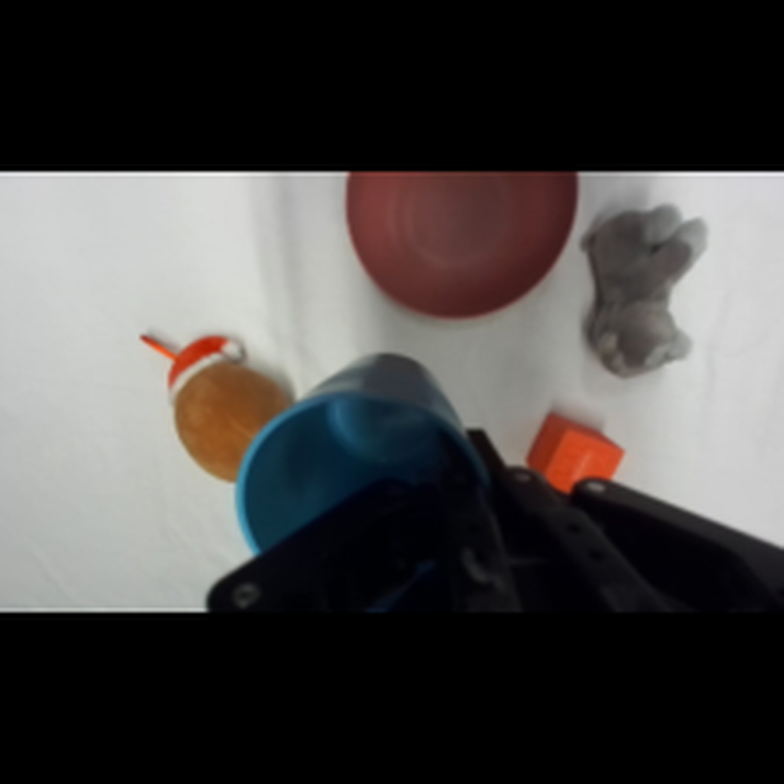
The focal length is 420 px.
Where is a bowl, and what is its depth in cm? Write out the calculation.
Pixel: (460, 236)
Edges: (355, 245), (561, 245)
Size in the image = 561 - 355 = 206 px
Physical size ≈ 17.0 cm
Depth = focal length × physical size / size in the image = 420 × 17.0 / 206 = 34.7 cm
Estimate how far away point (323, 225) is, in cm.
39.3
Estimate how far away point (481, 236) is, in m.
0.383
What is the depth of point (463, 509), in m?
0.099
